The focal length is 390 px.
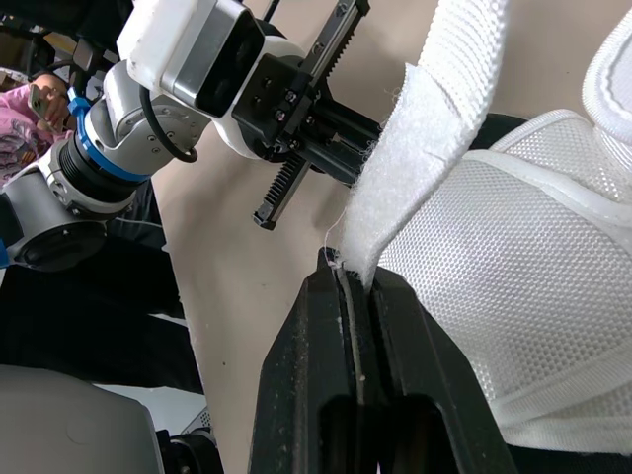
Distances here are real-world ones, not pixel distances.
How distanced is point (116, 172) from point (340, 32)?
0.182 metres

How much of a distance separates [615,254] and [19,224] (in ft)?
1.148

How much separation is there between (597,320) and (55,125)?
1236 millimetres

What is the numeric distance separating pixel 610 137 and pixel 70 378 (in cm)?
34.2

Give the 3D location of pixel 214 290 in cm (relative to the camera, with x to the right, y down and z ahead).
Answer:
(-7.5, 3.9, 28.4)

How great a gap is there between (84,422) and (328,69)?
0.892 ft

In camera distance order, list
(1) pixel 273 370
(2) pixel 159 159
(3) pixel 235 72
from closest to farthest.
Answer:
(1) pixel 273 370 → (3) pixel 235 72 → (2) pixel 159 159

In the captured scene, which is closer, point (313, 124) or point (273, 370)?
point (273, 370)

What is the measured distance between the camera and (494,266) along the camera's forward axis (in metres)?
0.120

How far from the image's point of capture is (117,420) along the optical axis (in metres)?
0.273

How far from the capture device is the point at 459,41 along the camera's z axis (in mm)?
62

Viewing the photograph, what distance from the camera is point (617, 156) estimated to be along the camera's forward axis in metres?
0.119

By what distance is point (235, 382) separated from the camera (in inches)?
9.60

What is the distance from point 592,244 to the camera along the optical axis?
0.347 ft

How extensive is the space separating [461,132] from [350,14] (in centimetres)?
15.0

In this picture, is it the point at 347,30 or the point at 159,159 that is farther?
the point at 159,159

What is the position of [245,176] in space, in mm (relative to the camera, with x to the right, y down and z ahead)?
(-56, -48, 299)

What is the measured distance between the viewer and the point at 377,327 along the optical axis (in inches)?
2.64

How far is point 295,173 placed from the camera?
0.688 ft

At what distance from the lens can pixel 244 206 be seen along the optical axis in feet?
0.948

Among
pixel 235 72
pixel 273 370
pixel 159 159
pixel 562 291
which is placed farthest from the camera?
pixel 159 159

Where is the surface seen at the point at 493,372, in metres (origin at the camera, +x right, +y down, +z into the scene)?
(0.051, 0.039, 0.110)
